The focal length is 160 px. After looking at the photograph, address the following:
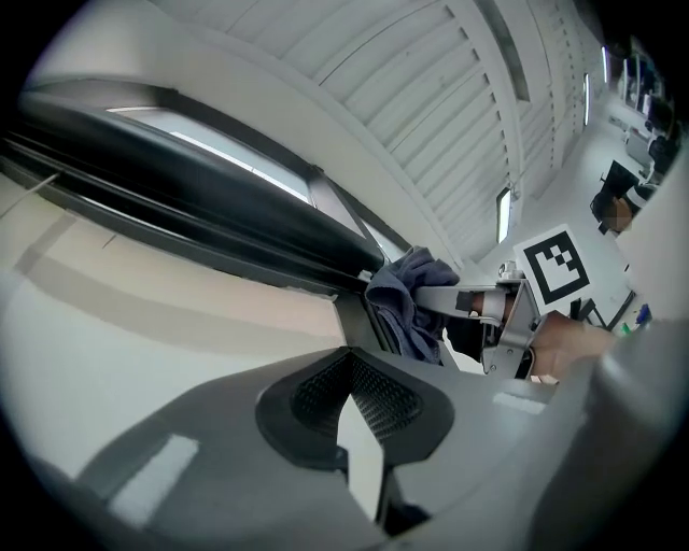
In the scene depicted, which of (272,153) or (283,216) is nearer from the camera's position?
(283,216)

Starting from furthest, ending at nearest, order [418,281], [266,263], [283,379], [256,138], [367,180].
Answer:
[367,180], [256,138], [418,281], [266,263], [283,379]

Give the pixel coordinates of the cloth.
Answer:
(410, 301)

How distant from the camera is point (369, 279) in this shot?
0.735ft

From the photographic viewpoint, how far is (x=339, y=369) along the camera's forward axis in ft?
0.291

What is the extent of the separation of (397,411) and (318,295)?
0.692 ft

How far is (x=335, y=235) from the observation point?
0.187 meters

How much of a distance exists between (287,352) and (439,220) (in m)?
2.203

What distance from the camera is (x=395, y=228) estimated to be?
1.418 metres

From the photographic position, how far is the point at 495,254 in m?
2.456

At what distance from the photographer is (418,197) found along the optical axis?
51.72 inches

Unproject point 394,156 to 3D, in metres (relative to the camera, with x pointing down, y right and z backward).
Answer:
(-0.960, 0.398, -1.151)

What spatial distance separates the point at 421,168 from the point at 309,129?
1080 millimetres

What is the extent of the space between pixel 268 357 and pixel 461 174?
2163 millimetres

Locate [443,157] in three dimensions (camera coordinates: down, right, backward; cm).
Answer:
(-109.6, 91.9, -122.4)

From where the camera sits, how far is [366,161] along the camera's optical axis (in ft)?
3.043

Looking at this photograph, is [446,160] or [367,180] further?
[446,160]

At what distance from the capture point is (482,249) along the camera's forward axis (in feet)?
8.782
